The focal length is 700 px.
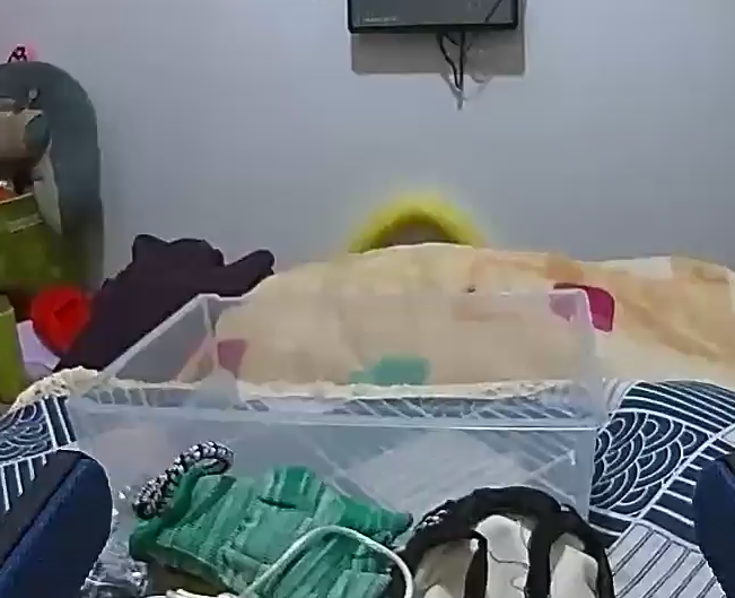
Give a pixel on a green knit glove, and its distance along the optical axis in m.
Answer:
[272, 548], 0.244 m

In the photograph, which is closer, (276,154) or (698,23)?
(698,23)

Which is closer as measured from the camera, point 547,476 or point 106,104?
point 547,476

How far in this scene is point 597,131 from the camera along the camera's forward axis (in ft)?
5.04

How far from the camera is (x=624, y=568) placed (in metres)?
0.27

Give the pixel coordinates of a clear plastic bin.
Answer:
[340,424]

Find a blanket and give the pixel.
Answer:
[475,311]

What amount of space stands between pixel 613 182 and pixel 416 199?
48.1 centimetres

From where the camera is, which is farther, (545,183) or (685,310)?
(545,183)

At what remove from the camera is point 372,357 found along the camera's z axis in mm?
787

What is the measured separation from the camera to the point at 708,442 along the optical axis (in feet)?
1.05

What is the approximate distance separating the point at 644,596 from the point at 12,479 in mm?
372

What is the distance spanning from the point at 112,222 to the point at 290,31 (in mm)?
755

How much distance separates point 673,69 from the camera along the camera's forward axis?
1.44 metres

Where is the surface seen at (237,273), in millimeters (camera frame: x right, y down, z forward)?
(-194, -38, 1035)

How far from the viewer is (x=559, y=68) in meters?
1.51

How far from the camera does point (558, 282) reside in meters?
0.89

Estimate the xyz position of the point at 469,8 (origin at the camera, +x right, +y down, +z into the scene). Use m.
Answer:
(0.222, -0.643, 1.448)

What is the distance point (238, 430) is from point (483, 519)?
11.6 centimetres

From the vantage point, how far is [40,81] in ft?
5.67
